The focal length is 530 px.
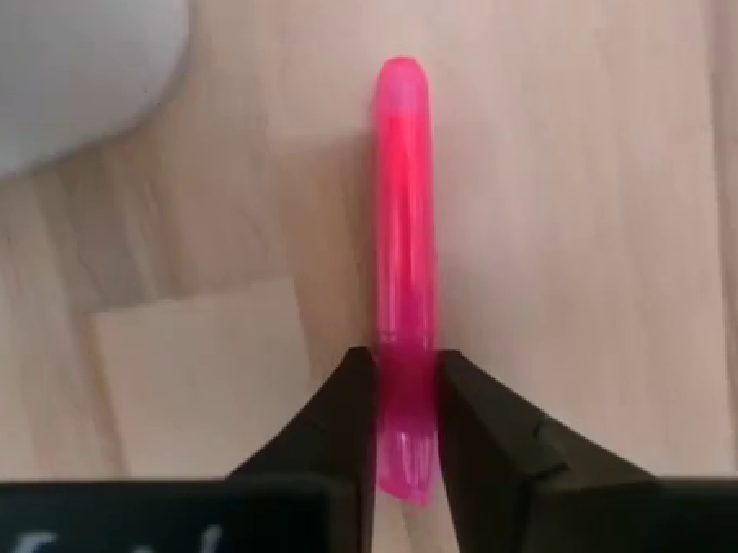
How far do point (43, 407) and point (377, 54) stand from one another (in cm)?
9.6

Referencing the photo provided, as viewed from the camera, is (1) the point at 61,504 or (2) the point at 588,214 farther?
(2) the point at 588,214

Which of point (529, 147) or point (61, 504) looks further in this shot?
point (529, 147)

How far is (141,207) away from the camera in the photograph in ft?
0.331

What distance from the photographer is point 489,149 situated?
4.17 inches

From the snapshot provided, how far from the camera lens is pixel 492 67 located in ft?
0.340

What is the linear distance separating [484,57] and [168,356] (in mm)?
86

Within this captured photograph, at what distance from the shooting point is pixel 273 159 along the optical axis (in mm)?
102

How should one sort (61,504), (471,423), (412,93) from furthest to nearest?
(412,93) > (471,423) > (61,504)

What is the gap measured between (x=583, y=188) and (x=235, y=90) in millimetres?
72

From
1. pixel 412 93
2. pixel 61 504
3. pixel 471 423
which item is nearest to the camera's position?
pixel 61 504

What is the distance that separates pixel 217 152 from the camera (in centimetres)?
10.1

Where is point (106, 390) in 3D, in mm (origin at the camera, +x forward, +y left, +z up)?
(105, 53, -23)

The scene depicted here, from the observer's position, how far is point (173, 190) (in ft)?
0.332

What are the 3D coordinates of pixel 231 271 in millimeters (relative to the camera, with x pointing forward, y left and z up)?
(104, 27, 1)

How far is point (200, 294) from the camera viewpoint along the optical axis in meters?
0.104

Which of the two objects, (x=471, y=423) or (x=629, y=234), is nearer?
(x=471, y=423)

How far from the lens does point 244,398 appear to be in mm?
108

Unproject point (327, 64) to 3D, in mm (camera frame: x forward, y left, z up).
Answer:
(101, 8, 40)

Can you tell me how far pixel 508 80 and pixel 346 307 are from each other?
0.055 meters

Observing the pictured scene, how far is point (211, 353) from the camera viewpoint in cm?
10.6

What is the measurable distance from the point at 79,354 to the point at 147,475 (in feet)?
0.094
